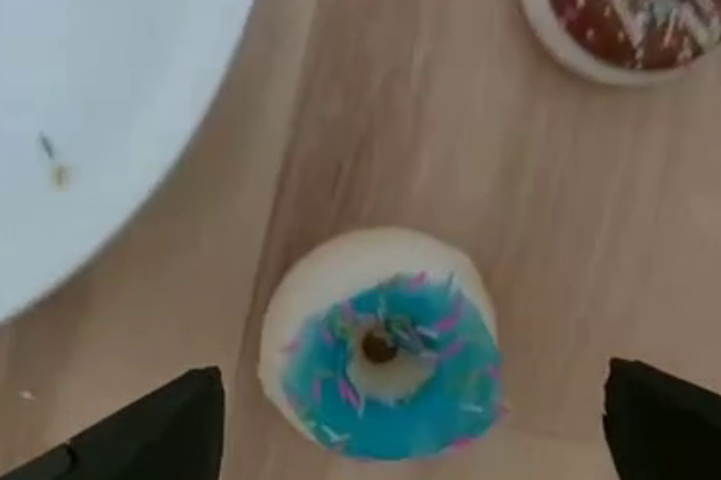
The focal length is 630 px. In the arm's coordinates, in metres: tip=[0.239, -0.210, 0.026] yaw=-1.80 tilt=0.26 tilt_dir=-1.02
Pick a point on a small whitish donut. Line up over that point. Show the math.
Small whitish donut: pixel (377, 342)
Where the gripper would land: (385, 349)
Error right in the image ~ -0.001 m
Error up in the image ~ 0.001 m
Image right, in the arm's axes = (cos(yaw), sin(yaw)) = (cos(-1.80), sin(-1.80)) = (-0.227, -0.974)
Image up, in the arm's axes = (-sin(yaw), cos(yaw)) = (0.974, -0.227)
Move = error right * image right + error up * image up = -0.001 * (-0.227, -0.974) + 0.001 * (0.974, -0.227) = (0.001, 0.001) m
Target = tip + move = (0.239, -0.210) + (0.001, 0.001) = (0.240, -0.209) m
Length of the move = sqrt(0.001**2 + 0.001**2) = 0.001 m
Lined up already (within 0.02 m)? 0.001 < 0.02, so yes
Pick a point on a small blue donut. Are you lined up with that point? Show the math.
Small blue donut: pixel (420, 309)
Where the gripper would land: (385, 349)
Error right in the image ~ 0.006 m
Error up in the image ~ 0.009 m
Image right, in the arm's axes = (cos(yaw), sin(yaw)) = (cos(-1.80), sin(-1.80)) = (-0.227, -0.974)
Image up, in the arm's axes = (-sin(yaw), cos(yaw)) = (0.974, -0.227)
Move = error right * image right + error up * image up = 0.006 * (-0.227, -0.974) + 0.009 * (0.974, -0.227) = (0.007, -0.008) m
Target = tip + move = (0.239, -0.210) + (0.007, -0.008) = (0.246, -0.218) m
Length of the move = sqrt(0.007**2 + (-0.008)**2) = 0.011 m
Lined up (within 0.02 m)? 0.011 < 0.02, so yes
